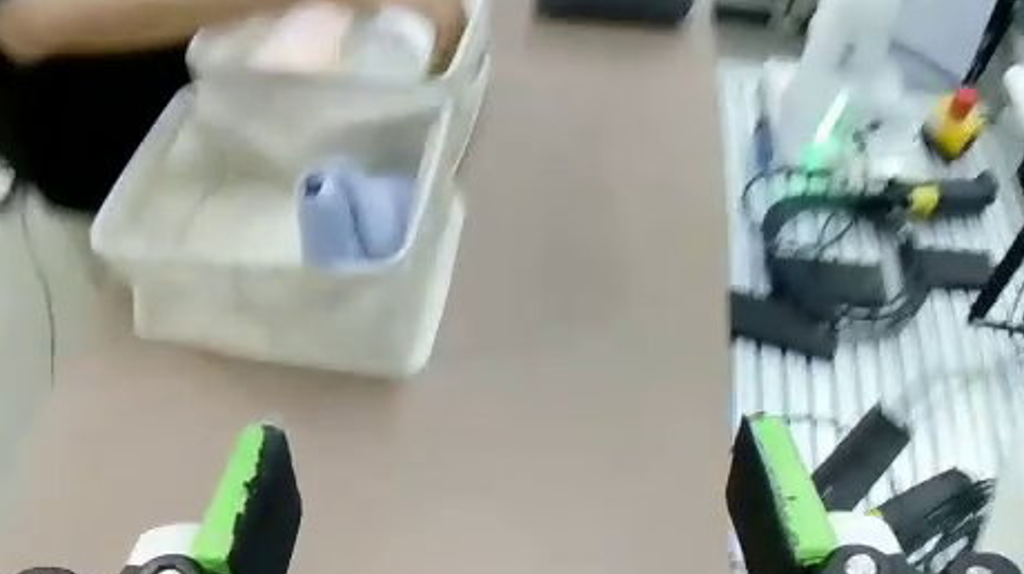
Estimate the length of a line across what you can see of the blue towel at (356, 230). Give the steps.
Real size ~ 7.4 cm
Opposite edges: (356, 167), (356, 265)
Apparent size = 265 - 167 = 98 px
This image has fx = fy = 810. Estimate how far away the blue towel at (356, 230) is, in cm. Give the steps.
Distance from the camera = focal length * real size / apparent size = 810 * 7.4 / 98 = 61.2 cm
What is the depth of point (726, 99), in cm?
117.1
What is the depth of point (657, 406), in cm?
66.3
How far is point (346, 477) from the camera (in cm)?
61.4
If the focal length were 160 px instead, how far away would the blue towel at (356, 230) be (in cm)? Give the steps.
Distance from the camera = focal length * real size / apparent size = 160 * 7.4 / 98 = 12.1 cm
